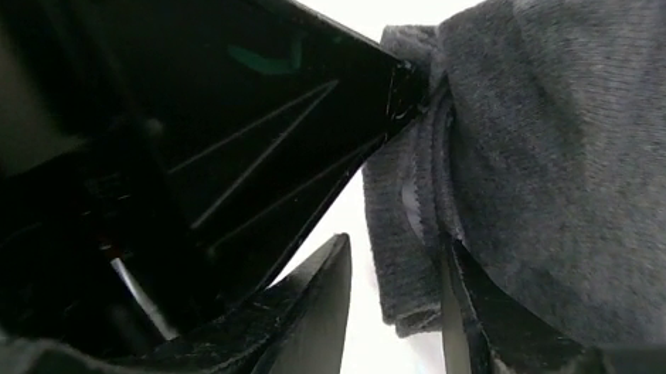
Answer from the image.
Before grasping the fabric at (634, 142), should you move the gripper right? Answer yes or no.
yes

